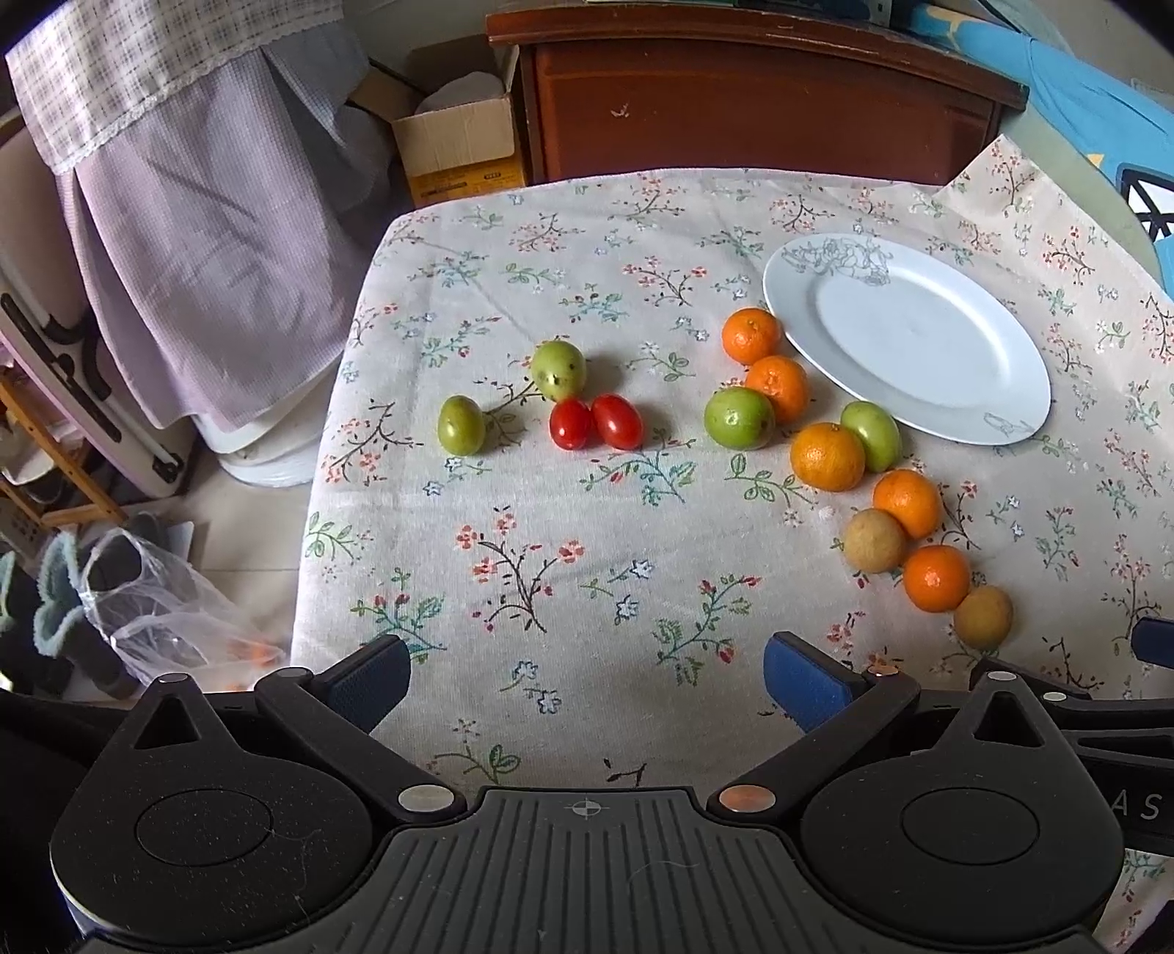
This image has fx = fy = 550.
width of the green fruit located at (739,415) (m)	0.032
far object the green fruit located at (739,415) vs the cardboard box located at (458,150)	cardboard box
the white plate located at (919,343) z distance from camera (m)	0.287
